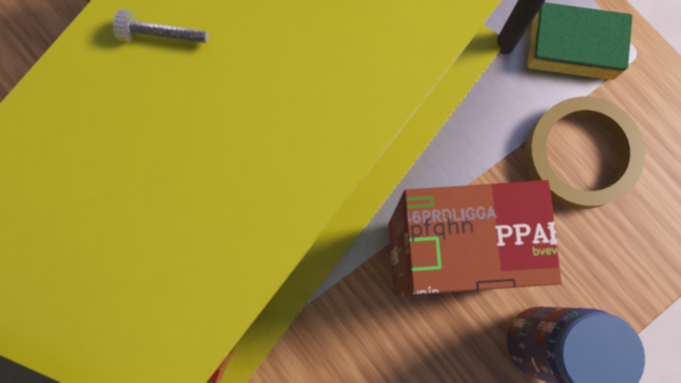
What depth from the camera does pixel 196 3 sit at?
0.307 metres

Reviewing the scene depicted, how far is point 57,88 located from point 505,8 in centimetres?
45.4

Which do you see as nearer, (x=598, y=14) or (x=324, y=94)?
(x=324, y=94)

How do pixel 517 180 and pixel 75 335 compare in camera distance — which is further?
pixel 517 180

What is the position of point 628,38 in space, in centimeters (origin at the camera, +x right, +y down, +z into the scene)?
(26.6, -14.2, 57.4)

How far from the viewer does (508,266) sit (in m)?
0.390

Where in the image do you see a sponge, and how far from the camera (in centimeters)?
[580,41], 57.5 centimeters

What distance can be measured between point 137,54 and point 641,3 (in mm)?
1251

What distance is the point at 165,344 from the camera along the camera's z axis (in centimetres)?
27.9

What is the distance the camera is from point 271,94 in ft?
0.979

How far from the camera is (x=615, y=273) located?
0.570m

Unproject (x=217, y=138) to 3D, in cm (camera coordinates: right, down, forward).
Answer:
(-5.8, -2.5, 29.5)

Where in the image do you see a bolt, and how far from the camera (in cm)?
(132, 26), 29.5 cm

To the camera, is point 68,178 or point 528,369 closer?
point 68,178

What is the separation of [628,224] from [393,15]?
38.3 centimetres

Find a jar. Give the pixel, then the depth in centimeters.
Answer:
(575,346), 42.1 centimeters

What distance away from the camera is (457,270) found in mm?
390

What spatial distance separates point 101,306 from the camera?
0.927 ft

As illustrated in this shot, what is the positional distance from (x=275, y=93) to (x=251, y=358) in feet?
1.063

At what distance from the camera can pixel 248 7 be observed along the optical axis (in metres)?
0.306
